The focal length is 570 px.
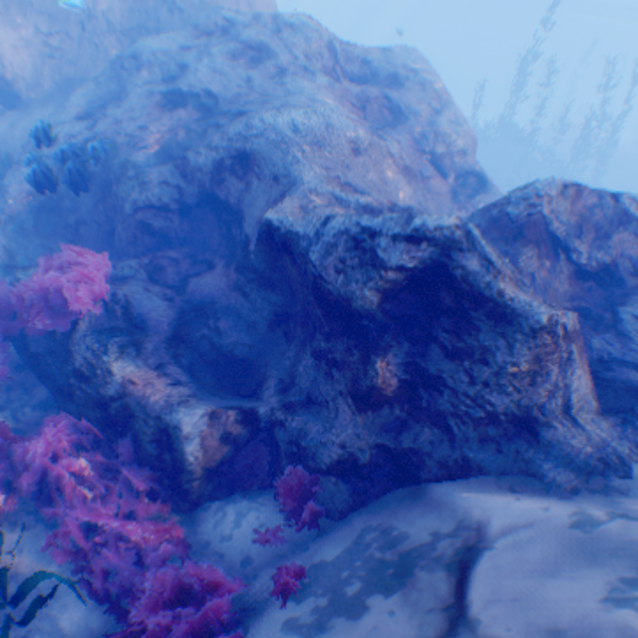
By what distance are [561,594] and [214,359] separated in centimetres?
545

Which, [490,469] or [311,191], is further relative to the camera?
[311,191]

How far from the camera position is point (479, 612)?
3.57 m

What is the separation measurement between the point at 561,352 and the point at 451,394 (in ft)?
3.67

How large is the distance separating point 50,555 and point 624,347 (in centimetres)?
686

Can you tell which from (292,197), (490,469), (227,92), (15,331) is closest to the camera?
(490,469)

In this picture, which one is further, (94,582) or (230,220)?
(230,220)

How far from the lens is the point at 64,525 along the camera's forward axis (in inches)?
234

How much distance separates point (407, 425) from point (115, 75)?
34.8ft

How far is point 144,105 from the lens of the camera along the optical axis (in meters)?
11.3

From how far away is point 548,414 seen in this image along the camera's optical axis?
17.9ft

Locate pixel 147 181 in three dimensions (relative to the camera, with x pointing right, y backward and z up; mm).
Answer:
(-2813, -9453, 2214)

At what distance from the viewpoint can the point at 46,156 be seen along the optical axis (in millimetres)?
10995

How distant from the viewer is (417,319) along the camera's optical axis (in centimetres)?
612

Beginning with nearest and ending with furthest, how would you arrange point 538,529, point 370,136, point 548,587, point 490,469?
point 548,587
point 538,529
point 490,469
point 370,136

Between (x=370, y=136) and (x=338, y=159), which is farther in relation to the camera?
(x=370, y=136)

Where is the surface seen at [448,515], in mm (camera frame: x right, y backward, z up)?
(1142, -4896, -1753)

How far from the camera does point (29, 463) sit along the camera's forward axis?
6352mm

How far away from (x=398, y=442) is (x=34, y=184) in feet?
23.8

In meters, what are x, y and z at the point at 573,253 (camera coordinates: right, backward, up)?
(3.29, -7.45, 0.81)

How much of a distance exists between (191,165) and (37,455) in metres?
5.07

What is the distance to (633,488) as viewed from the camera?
4.78 meters

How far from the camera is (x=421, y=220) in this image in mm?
5777
